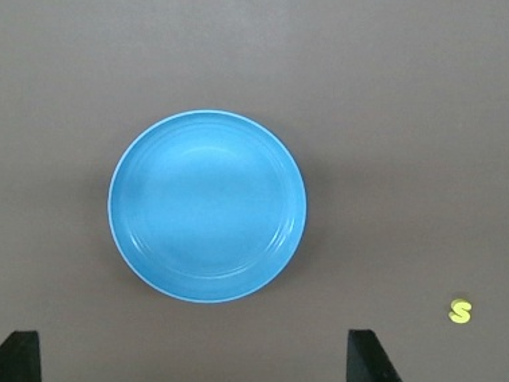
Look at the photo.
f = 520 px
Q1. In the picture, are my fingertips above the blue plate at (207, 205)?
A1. No.

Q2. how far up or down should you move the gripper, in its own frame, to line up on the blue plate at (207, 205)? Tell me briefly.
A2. Shift 0.033 metres down.

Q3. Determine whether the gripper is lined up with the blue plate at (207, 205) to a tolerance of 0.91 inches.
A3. No

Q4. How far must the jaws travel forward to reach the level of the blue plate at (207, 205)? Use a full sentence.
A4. Moving straight along its axis, the tool tip reaches the level of the blue plate at (207, 205) after 0.372 metres.

